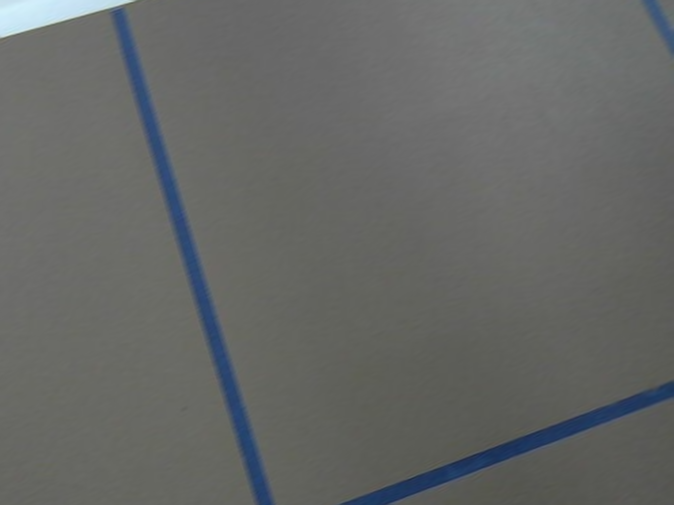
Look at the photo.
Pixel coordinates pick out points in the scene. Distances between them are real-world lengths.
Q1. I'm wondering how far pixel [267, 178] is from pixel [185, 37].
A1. 0.132 m

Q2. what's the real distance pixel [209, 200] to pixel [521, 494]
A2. 0.288 m

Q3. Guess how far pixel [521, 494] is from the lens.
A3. 0.407 m

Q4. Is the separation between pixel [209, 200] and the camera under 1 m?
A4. yes

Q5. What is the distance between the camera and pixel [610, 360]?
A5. 0.434 m

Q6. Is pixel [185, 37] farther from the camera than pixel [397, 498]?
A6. yes

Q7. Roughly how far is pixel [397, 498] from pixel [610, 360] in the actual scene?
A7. 0.173 m

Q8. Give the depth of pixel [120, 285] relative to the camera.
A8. 0.429 m

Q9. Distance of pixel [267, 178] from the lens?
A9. 0.456 m

